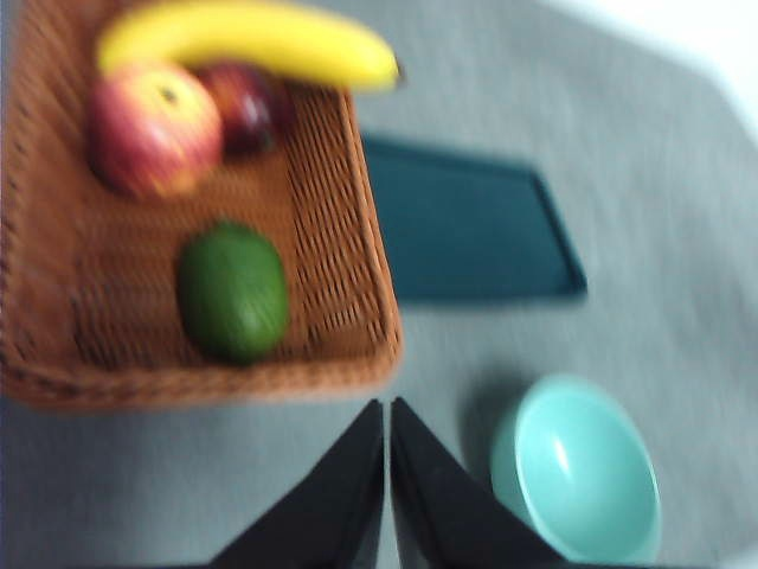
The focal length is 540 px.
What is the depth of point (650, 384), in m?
0.506
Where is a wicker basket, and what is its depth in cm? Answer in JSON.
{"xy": [345, 213], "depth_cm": 35.0}
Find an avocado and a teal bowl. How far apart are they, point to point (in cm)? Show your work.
Avocado: at (233, 292), depth ≈ 27.3 cm
Teal bowl: at (577, 466), depth ≈ 39.9 cm
Offset in the image plane ≈ 25.4 cm
Depth offset = 39.9 - 27.3 = 12.6 cm
Straight-line distance = √(offset in the image plane² + depth offset²) = √(25.4² + 12.6²) = 28.4 cm
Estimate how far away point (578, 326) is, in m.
0.493
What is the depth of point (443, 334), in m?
0.407
